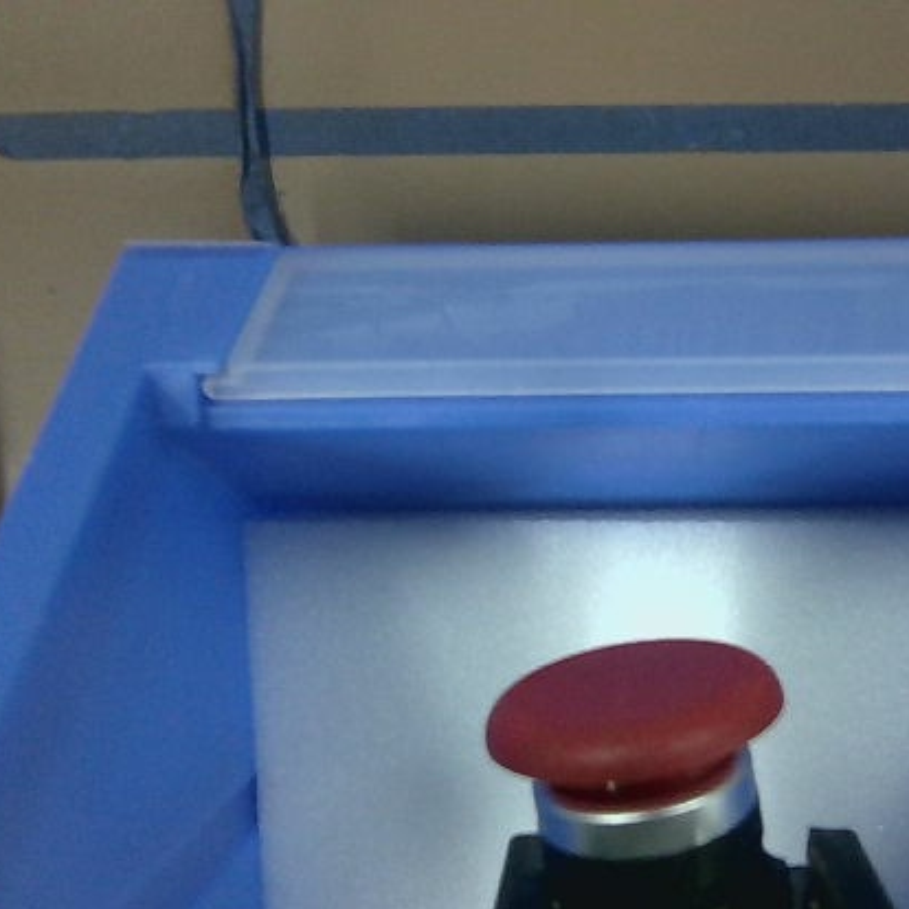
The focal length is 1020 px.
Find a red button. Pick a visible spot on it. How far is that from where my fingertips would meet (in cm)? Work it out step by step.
Where the fingertips would meet: pixel (681, 894), depth ≈ 16.0 cm
Red button: pixel (618, 723), depth ≈ 13.7 cm
Forward = object depth - fingertip depth = 13.7 - 16.0 = -2.3 cm
Right of the fingertips ≈ -1.0 cm
Down from the fingertips ≈ -3.1 cm
Distance = sqrt(forward^2 + right^2 + down^2) = sqrt((-2.3)^2 + (-1.0)^2 + (-3.1)^2) = 4.0 cm
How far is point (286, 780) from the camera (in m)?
0.203
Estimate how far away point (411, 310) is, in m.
0.170
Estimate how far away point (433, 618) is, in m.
0.201
